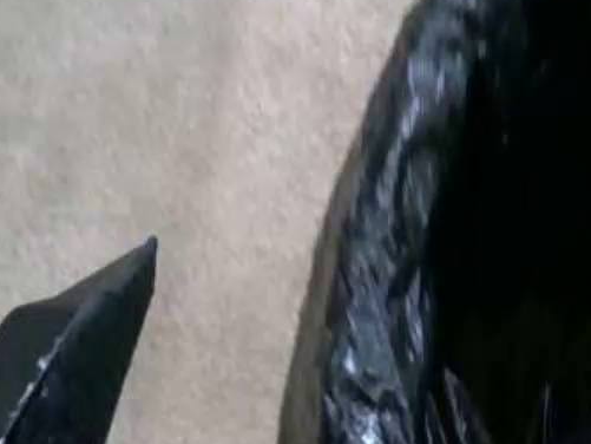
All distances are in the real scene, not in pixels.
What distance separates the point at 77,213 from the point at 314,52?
0.197m

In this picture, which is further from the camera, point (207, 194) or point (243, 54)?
point (243, 54)

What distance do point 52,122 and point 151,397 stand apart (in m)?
0.168

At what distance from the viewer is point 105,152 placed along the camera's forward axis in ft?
1.346

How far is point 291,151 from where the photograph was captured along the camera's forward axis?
42.2cm

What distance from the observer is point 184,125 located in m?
0.424

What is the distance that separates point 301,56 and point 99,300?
0.376 m

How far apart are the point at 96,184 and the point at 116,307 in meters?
0.318

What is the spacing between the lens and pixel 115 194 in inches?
15.68

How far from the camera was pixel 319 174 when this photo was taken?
41.7 centimetres

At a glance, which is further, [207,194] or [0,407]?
[207,194]

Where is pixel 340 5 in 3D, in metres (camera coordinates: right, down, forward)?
(0.037, -0.131, 0.475)

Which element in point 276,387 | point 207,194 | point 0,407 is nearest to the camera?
point 0,407

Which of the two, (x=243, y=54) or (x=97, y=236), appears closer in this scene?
(x=97, y=236)

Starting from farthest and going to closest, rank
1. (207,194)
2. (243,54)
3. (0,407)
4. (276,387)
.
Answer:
(243,54) > (207,194) > (276,387) > (0,407)

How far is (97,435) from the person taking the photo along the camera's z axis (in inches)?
3.75

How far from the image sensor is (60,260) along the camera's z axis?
376mm

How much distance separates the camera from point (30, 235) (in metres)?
0.381

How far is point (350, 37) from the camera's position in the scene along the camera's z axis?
0.464 meters

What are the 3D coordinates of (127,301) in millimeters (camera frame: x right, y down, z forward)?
(-30, 11, 105)

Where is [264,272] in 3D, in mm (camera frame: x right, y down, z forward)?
(-20, 25, 384)

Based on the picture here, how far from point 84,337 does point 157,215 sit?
0.312 meters

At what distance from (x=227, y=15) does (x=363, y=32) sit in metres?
0.108
